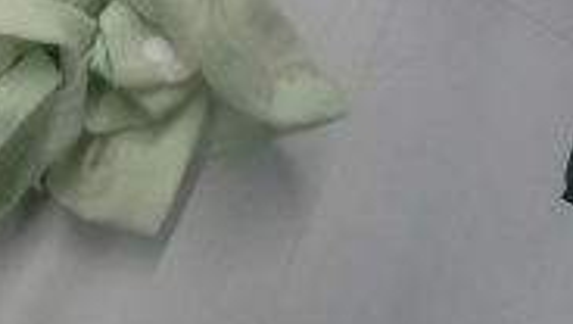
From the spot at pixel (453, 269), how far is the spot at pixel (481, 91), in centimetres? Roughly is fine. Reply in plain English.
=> The distance separating the spot at pixel (453, 269) and the spot at pixel (481, 91) is roughly 7 cm.
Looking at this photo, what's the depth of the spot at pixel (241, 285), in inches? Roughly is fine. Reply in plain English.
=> The spot at pixel (241, 285) has a depth from the camera of 8 in.
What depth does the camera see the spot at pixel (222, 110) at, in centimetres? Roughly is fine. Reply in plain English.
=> The spot at pixel (222, 110) sits 20 cm from the camera.
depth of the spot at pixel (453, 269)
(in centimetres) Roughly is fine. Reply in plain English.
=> The estimated depth of the spot at pixel (453, 269) from the camera is 23 cm.
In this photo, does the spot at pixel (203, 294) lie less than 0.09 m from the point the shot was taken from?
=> no
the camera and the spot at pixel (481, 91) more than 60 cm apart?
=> no
